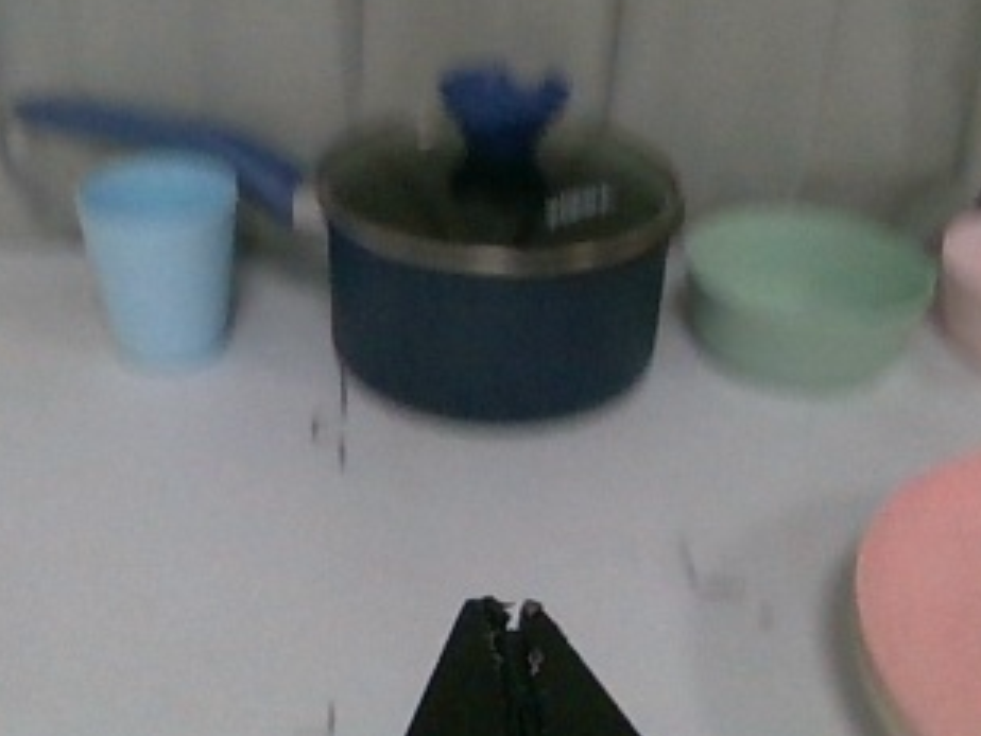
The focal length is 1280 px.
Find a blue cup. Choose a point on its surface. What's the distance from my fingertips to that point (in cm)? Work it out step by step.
Where the fingertips would meet: pixel (473, 611), depth: about 10.2 cm
Blue cup: pixel (154, 211), depth: about 63.1 cm
Ahead = object depth - fingertip depth = 63.1 - 10.2 = 52.9 cm
Right of the fingertips: about -11.2 cm
Down from the fingertips: about -8.7 cm
Total distance = sqrt(ahead^2 + right^2 + down^2) = sqrt(52.9^2 + (-11.2)^2 + (-8.7)^2) = 54.8 cm
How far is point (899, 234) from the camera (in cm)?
70.2
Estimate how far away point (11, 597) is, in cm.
48.6
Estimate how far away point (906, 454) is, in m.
0.567
